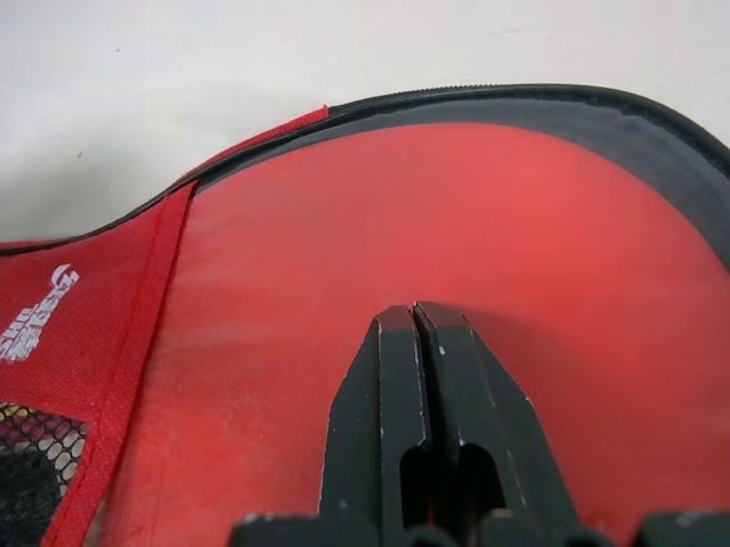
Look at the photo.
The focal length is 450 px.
**How far away does the spot at (x=272, y=437) sit from the point where this was shot? Use cm. Number only.**
10.1

**How far away does the spot at (x=545, y=166) sit from the point where this was shot? Use cm. Number only.**
12.1

**How far away does the spot at (x=104, y=180) sit from the point where this was shot? Use cm. Number only.**
20.2

**How far away does the spot at (x=37, y=321) sit from the point where this was shot? Use cm. Number only.**
13.2

